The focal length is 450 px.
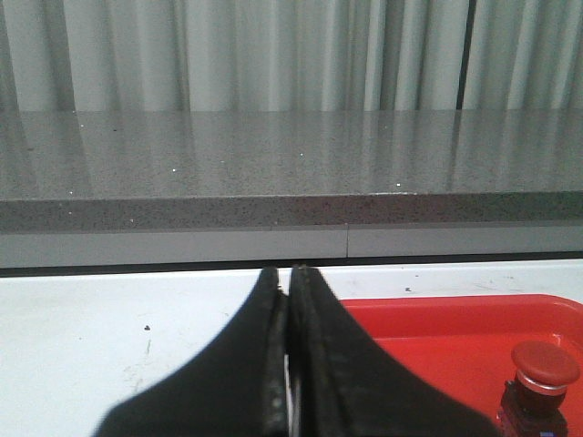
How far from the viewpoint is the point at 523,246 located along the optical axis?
572 mm

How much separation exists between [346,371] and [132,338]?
397 millimetres

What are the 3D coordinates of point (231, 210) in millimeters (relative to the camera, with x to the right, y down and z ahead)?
(-70, 14, 519)

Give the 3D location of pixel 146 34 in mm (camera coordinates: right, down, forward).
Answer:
(-325, -366, 1003)

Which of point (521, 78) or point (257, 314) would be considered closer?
point (257, 314)

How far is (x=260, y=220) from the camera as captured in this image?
525mm

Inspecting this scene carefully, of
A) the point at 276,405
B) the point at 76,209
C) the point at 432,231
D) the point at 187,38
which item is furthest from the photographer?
the point at 187,38

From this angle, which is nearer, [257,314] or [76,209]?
[257,314]

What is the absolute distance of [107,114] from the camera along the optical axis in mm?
1040

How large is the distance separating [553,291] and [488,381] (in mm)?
197

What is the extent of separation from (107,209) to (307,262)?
24.3cm

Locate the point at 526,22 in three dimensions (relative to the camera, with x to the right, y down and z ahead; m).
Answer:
(0.560, -0.420, 1.074)

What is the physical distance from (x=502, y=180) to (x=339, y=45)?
61.1 centimetres

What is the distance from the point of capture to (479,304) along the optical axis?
16.50 inches

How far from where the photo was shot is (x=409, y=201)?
52.7cm

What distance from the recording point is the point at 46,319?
0.45 m

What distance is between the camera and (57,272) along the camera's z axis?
1.761 feet

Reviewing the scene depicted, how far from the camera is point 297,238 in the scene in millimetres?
544

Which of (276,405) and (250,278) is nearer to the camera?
(276,405)

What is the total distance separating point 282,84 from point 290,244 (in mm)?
638

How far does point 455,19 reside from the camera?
1.05 m

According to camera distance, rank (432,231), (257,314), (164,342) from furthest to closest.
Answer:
(432,231) → (164,342) → (257,314)

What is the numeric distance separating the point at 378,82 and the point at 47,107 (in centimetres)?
77.5
